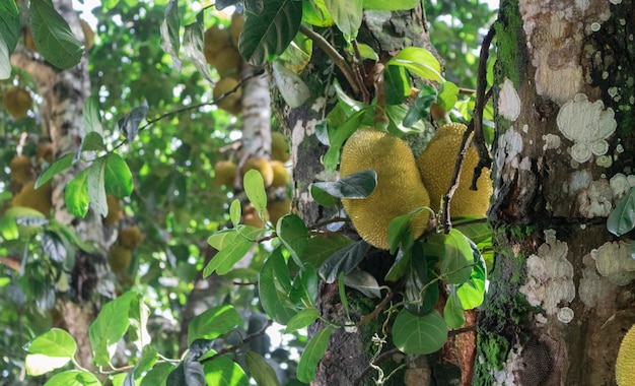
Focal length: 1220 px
Regardless of distance from the camera, is the green leaf at x=276, y=288 or the jackfruit at x=387, y=188 bigger?
Answer: The jackfruit
Okay, the white lichen patch at x=549, y=275 versus the green leaf at x=276, y=288: which one's closer to the camera?
Answer: The white lichen patch
What's the actual width across the jackfruit at x=387, y=188? In meters, please. Round it.
Answer: ~0.2 meters
How far off is the jackfruit at x=387, y=188 from whoever took this picture? In meters, please. Round it.
Answer: ~2.7 meters
Can you tell whether the green leaf at x=276, y=288 is broader than 0.2 meters?
Answer: No
